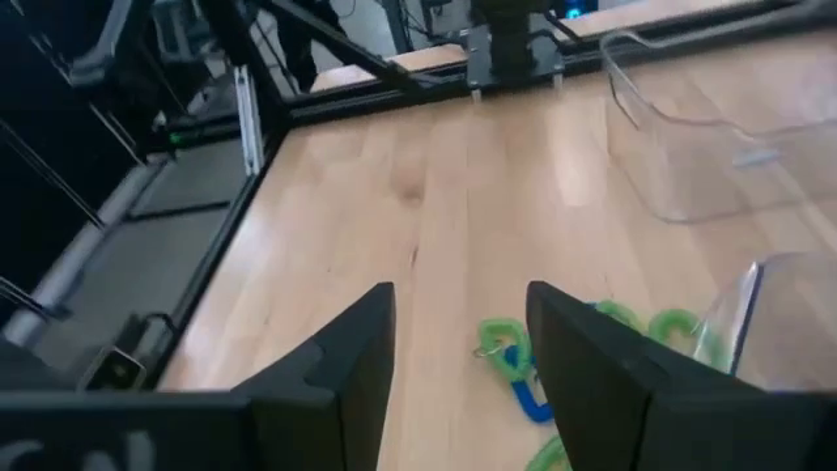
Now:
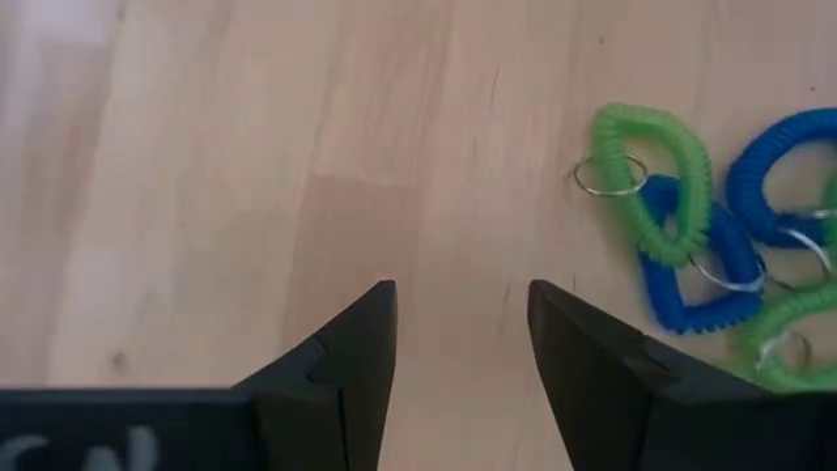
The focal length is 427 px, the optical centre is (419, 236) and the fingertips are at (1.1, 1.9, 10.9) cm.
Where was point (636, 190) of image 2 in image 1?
[498, 349]
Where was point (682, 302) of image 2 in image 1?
[536, 403]
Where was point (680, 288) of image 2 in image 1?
[537, 398]
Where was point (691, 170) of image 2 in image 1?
[519, 338]
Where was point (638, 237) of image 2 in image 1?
[504, 373]
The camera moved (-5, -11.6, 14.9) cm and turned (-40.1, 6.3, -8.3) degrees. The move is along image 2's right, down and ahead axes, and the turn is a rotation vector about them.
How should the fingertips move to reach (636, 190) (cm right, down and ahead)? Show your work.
Match in image 1: (498, 349)
Lens distortion: small
Corrected for the turn = (498, 349) rotated by (40.1, -6.3, 8.3) degrees = (457, 44)
Shift in x = 457 - 636 = -179 px
Pixels from centre = 457 - 419 = 38 px
Depth = (focal length · move right - pixels from centre · move ahead) / shift = (427 · (-5) - 38 · 14.9) / (-179) = (-2135 - 566.2) / (-179) = -2701.2 / (-179) = 15.1 cm
Right of the camera = (x - centre x) · depth / focal length = (636 - 419) · 15.1 / 427 = 7.7 cm
Down from the camera = (y - centre y) · depth / focal length = (190 - 236) · 15.1 / 427 = -1.6 cm
Offset = (right, down, depth) - fingertips = (7.7, -1.6, 15.1) - (1.1, 1.9, 10.9) = (6.6, -3.5, 4.2) cm
If I closed now, would that point be between the fingertips? no
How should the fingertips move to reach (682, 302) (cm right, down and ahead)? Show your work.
Match in image 1: (536, 403)
Lens distortion: small
Corrected for the turn = (536, 403) rotated by (40.1, -6.3, 8.3) degrees = (481, 103)
Shift in x = 481 - 682 = -201 px
Pixels from centre = 481 - 419 = 62 px
Depth = (focal length · move right - pixels from centre · move ahead) / shift = (427 · (-5) - 62 · 14.9) / (-201) = (-2135 - 923.8) / (-201) = -3058.8 / (-201) = 15.2 cm
Right of the camera = (x - centre x) · depth / focal length = (682 - 419) · 15.2 / 427 = 9.4 cm
Down from the camera = (y - centre y) · depth / focal length = (302 - 236) · 15.2 / 427 = 2.3 cm
Offset = (right, down, depth) - fingertips = (9.4, 2.3, 15.2) - (1.1, 1.9, 10.9) = (8.3, 0.4, 4.3) cm
If I closed now, would that point be between the fingertips? no
